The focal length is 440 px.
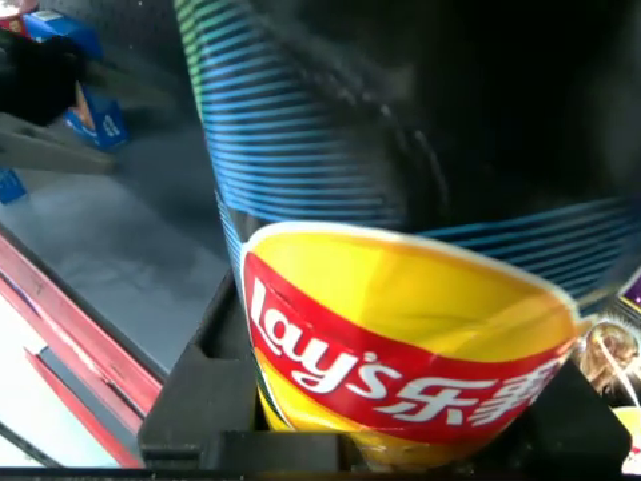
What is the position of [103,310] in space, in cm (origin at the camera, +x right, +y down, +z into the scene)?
(-21.0, 6.8, 42.5)

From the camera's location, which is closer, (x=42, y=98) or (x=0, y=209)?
(x=42, y=98)

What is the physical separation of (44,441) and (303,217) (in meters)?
1.31

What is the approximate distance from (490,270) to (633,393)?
25.9 centimetres

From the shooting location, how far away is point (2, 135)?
27.5 cm

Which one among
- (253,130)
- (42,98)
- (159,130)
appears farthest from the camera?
(159,130)

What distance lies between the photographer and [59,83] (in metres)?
0.34

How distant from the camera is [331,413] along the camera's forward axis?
0.218 ft

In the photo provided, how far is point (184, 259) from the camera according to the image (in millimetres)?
469

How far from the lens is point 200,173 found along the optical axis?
564mm

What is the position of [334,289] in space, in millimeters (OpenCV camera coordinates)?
(2, 6, 54)

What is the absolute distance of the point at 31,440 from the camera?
1064 millimetres

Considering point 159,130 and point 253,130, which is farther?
point 159,130

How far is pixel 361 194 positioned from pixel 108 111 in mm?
613

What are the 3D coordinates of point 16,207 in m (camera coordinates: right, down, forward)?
(-0.363, -0.039, 0.524)

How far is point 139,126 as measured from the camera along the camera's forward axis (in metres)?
0.63

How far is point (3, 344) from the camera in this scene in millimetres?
1179

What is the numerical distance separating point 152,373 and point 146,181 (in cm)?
27.3

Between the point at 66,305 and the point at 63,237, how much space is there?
0.331 feet

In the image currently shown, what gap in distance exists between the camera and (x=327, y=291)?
55 millimetres

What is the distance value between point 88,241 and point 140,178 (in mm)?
111

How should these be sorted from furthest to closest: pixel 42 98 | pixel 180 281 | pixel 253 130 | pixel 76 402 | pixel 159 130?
pixel 76 402 → pixel 159 130 → pixel 180 281 → pixel 42 98 → pixel 253 130

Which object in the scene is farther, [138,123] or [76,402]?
[76,402]
